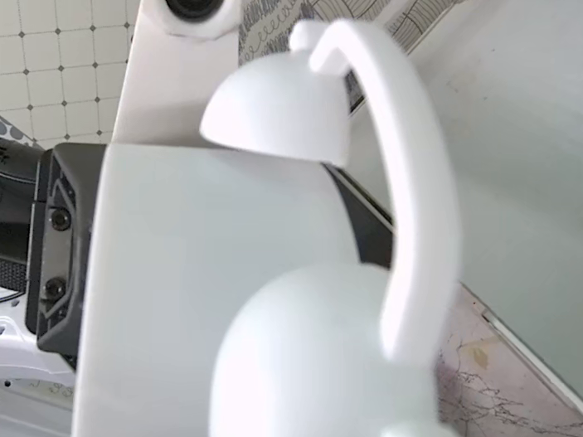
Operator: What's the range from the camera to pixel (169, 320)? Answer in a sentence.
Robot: Pixel (169, 320) appears at a camera distance of 7.8 cm.
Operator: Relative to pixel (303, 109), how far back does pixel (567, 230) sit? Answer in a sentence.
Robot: Subtracting the depth of pixel (303, 109) from that of pixel (567, 230) gives 8.2 cm.
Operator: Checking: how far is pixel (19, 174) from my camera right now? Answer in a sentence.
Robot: Pixel (19, 174) is at a depth of 25.2 cm.
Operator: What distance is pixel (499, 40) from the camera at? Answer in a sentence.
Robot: The depth of pixel (499, 40) is 23.3 cm.
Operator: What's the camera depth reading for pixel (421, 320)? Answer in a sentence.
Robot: The z-distance from the camera to pixel (421, 320) is 6.5 cm.
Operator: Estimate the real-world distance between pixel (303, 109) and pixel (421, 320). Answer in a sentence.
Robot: As the crow flies, pixel (303, 109) to pixel (421, 320) is 4.4 cm.
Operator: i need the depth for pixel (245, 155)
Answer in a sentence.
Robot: Pixel (245, 155) appears at a camera distance of 9.7 cm.
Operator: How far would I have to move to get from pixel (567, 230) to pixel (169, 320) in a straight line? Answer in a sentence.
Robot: The distance from pixel (567, 230) to pixel (169, 320) is 13.9 cm.
